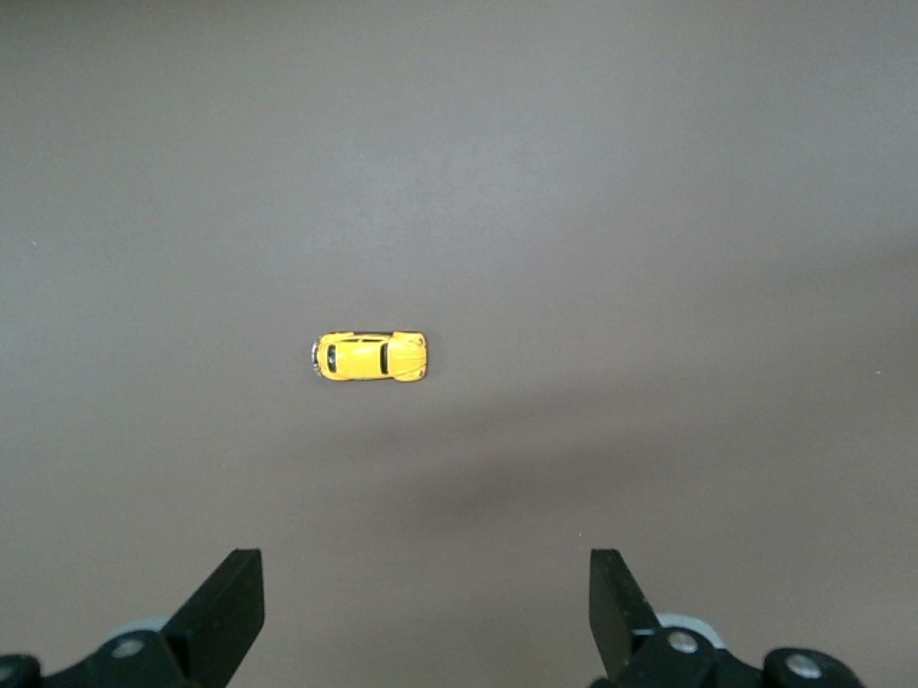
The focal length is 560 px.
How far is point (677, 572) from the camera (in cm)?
58.3
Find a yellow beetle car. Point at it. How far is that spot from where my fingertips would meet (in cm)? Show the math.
Where the fingertips would meet: pixel (428, 560), depth ≈ 16.4 cm
Yellow beetle car: pixel (346, 357), depth ≈ 51.8 cm
Ahead = object depth - fingertip depth = 51.8 - 16.4 = 35.4 cm
Right of the fingertips ≈ -9.9 cm
Down from the fingertips ≈ -5.5 cm
Straight-line distance = sqrt(ahead^2 + right^2 + down^2) = sqrt(35.4^2 + (-9.9)^2 + (-5.5)^2) = 37.2 cm
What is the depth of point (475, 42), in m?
0.511
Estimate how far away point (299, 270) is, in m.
0.539
